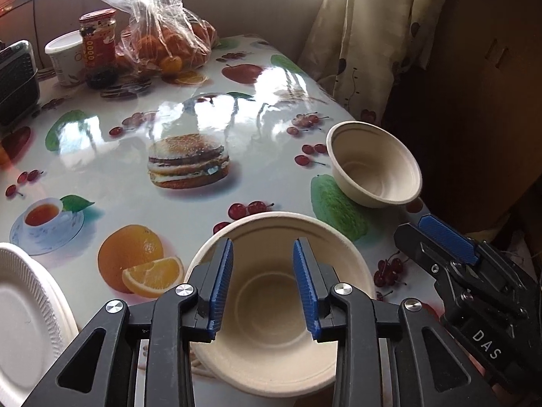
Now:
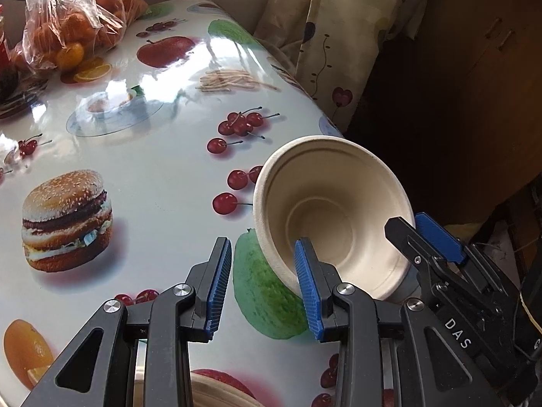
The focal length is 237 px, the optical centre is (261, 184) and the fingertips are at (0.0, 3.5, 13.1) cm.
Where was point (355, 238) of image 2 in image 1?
[384, 188]
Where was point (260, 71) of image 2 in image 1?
[312, 92]
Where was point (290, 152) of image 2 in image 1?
[342, 128]
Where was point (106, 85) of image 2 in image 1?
[204, 89]
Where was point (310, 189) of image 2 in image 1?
[351, 155]
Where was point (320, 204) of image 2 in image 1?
[358, 166]
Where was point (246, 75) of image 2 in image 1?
[304, 93]
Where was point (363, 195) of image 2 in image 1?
[388, 161]
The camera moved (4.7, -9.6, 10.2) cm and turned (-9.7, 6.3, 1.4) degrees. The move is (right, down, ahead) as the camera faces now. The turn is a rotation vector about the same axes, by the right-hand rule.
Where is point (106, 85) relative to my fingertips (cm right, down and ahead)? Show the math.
In image 1: (204, 89)
Lens distortion: too large to triangulate
Depth by eye: about 21.4 cm
Right of the camera: about -17.8 cm
Down from the camera: about -11.4 cm
From the fingertips = (right, down, depth) - fingertips = (-17.8, -11.4, 21.4) - (0.0, 3.5, 13.1) = (-17.8, -14.9, 8.3) cm
Between the fingers? no
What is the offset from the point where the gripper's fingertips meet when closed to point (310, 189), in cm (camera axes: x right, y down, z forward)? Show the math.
In image 1: (351, 155)
Lens distortion: small
With the camera's turn undone = (351, 155) rotated by (9.7, -6.3, -1.4) degrees = (324, 113)
Shift in y = 113 - 189 = -76 px
Pixels from centre = 113 - 184 = -71 px
Depth = (focal length * move down - pixels from centre * move ahead) / shift = (237 * (-9.6) - (-71) * 10.2) / (-76) = (-2275.2 - (-724.2)) / (-76) = -1551 / (-76) = 20.4 cm
Right of the camera: about 4.4 cm
Down from the camera: about 0.4 cm
From the fingertips = (right, down, depth) - fingertips = (4.4, 0.4, 20.4) - (0.0, 3.5, 13.1) = (4.4, -3.1, 7.3) cm
Between the fingers? no
